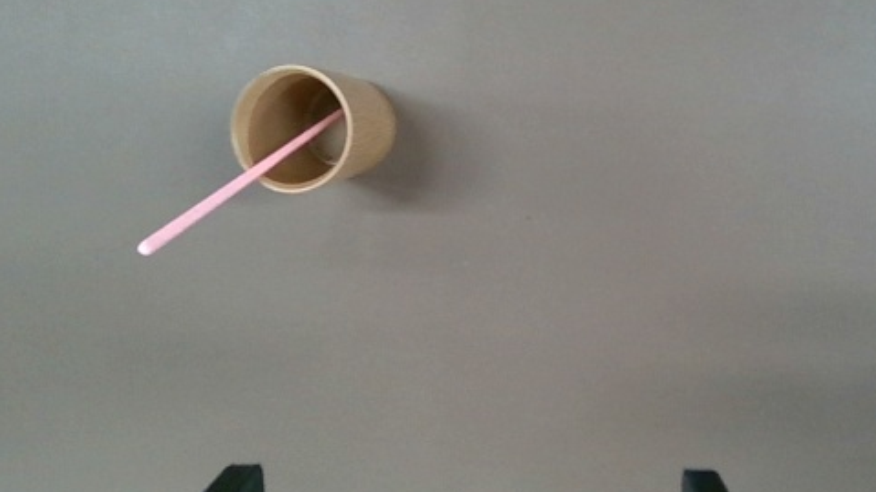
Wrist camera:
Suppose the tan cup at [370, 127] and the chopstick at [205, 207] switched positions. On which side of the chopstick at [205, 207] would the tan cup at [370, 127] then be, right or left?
left

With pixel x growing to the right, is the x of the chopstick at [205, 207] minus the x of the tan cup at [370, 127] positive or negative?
negative

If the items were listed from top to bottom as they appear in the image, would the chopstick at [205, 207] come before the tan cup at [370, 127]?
no

